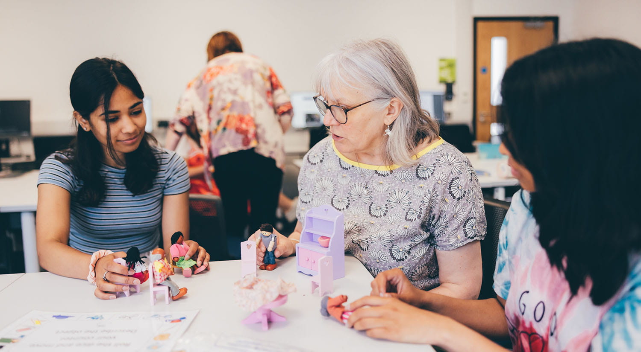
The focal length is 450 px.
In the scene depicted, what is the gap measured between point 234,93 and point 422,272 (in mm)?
1665

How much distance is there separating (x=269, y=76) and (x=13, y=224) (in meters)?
1.76

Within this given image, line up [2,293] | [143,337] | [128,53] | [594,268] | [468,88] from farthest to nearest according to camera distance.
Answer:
[468,88] > [128,53] > [2,293] > [143,337] > [594,268]

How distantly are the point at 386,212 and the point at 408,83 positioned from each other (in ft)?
1.31

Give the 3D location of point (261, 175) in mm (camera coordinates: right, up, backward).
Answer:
(-350, 5, -2699)

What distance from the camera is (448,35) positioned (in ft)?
18.2

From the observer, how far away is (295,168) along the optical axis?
4.29 m

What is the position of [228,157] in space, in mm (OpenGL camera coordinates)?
(-535, 107, -2643)

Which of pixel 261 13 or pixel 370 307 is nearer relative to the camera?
pixel 370 307

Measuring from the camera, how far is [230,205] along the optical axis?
8.87 ft

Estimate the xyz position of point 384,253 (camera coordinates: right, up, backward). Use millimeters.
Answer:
(191, -232, -1357)

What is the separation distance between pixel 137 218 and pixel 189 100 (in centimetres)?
122

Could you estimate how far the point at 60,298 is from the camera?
3.66 feet

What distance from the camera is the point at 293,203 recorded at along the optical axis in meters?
3.89

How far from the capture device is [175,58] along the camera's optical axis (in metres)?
4.79

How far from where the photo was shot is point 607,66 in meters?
0.70

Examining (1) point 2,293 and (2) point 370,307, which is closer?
(2) point 370,307

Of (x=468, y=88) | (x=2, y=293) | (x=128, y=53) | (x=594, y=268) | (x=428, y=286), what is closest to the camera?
(x=594, y=268)

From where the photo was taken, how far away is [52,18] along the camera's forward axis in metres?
4.48

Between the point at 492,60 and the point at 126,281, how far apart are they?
5744mm

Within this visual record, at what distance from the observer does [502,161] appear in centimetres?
288

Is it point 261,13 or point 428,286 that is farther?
point 261,13

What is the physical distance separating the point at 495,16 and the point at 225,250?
5.28 m
